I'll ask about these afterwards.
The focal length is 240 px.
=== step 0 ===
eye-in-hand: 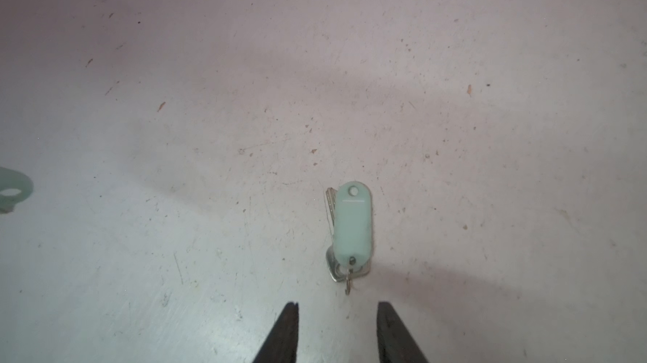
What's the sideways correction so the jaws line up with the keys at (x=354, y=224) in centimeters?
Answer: 1.4 cm right
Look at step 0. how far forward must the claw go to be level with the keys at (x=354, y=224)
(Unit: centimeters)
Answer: about 5.7 cm
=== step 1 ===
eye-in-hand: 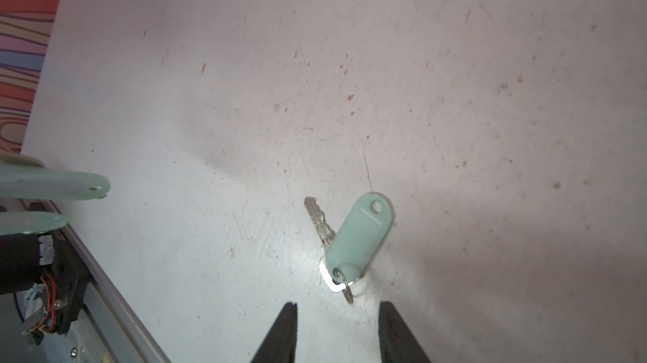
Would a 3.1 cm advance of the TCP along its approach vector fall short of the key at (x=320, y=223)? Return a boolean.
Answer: true
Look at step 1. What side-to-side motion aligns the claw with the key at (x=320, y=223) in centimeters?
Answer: 0.7 cm left
